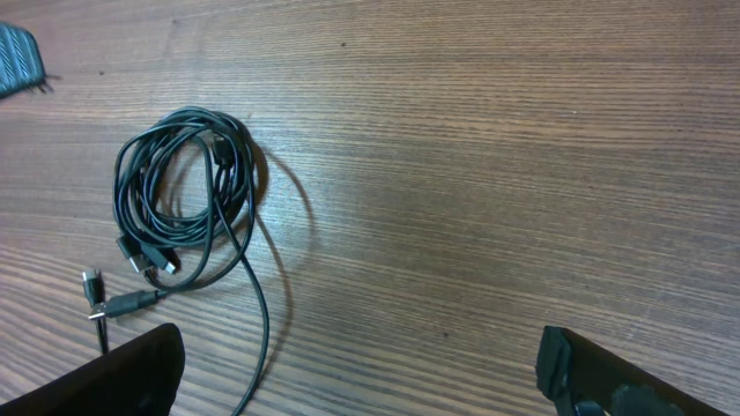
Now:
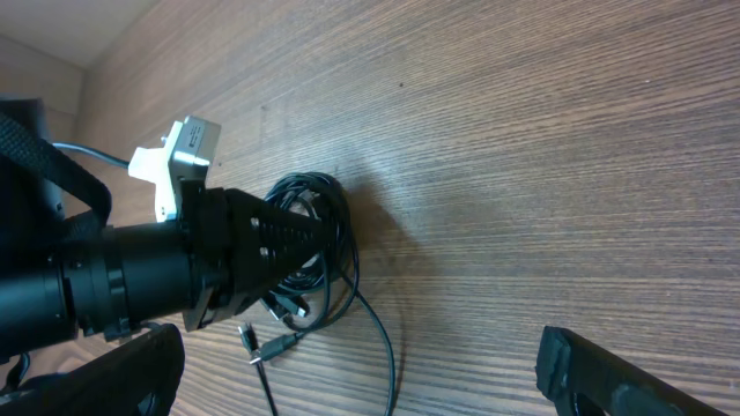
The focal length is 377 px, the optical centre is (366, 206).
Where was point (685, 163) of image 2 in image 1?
[587, 195]
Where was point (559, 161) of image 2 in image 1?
[481, 166]
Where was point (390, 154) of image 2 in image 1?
[313, 115]
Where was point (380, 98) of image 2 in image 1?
[317, 53]
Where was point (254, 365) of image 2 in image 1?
[95, 321]
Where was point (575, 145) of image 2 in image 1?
[500, 154]
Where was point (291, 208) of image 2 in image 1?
[185, 147]
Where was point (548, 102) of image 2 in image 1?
[485, 106]
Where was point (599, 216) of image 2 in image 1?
[505, 228]
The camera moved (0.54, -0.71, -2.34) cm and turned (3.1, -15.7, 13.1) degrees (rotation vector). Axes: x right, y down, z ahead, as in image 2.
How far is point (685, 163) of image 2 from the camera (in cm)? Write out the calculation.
In image 1: (587, 195)
Lens distortion: small
Corrected for the turn = (587, 195) rotated by (-3.1, 15.7, -13.1) degrees = (746, 140)
Disparity in x = 746 − 685 = 61 px
Pixels from centre = 746 − 366 = 380 px
Depth = (focal length × move right − pixels from centre × move ahead) ÷ disparity = (377 × 0.54 − 380 × (-2.34)) ÷ 61 = (203.58 − (-889.2)) ÷ 61 = 1092.78 ÷ 61 = 17.9 cm
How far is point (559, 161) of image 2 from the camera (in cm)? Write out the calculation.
In image 1: (481, 166)
Lens distortion: small
Corrected for the turn = (481, 166) rotated by (-3.1, 15.7, -13.1) degrees = (593, 142)
Disparity in x = 593 − 559 = 34 px
Pixels from centre = 593 − 366 = 227 px
Depth = (focal length × move right − pixels from centre × move ahead) ÷ disparity = (377 × 0.54 − 227 × (-2.34)) ÷ 34 = (203.58 − (-531.18)) ÷ 34 = 734.76 ÷ 34 = 21.6 cm
